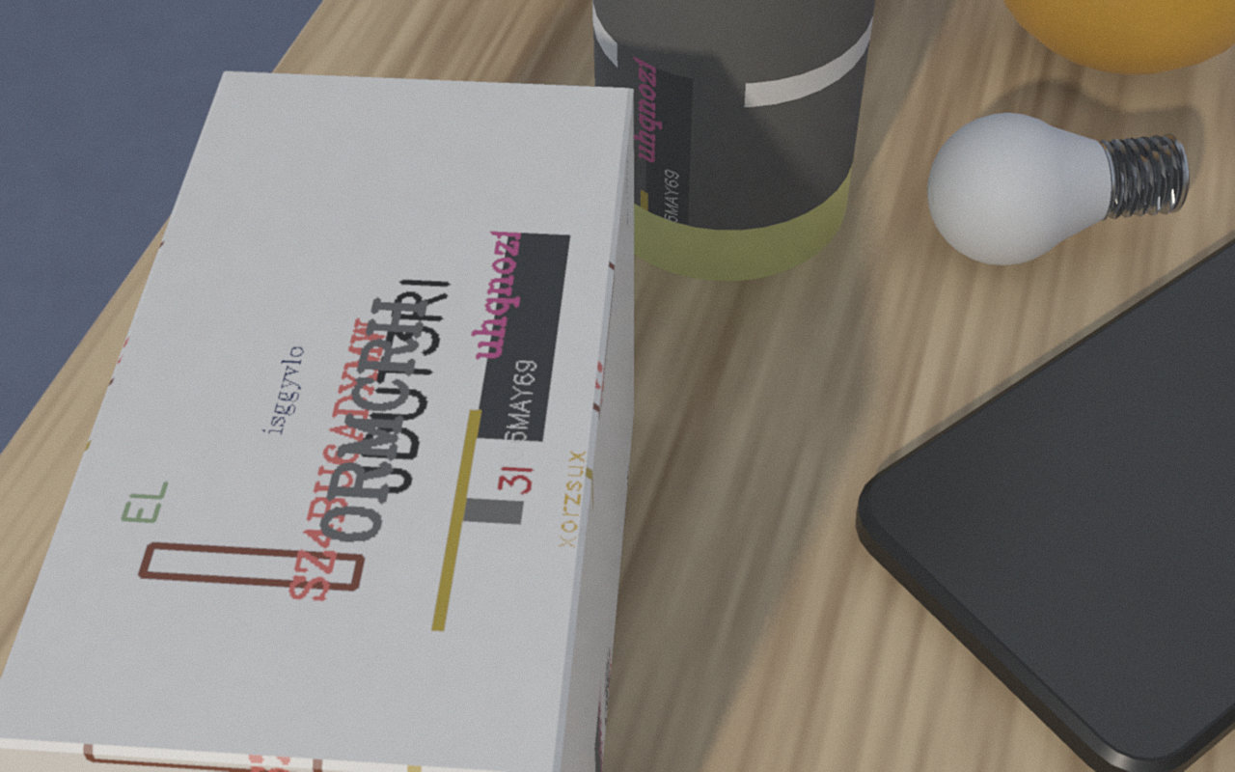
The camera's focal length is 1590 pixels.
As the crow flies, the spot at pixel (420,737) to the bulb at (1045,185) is 19.2 cm.
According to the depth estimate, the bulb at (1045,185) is 31.6 cm from the camera.
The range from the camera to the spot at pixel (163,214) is 154.5 cm.
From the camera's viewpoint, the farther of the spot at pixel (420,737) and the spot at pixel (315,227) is the spot at pixel (315,227).
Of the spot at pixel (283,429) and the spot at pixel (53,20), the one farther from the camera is the spot at pixel (53,20).
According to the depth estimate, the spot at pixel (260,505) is 19.9 cm from the camera.
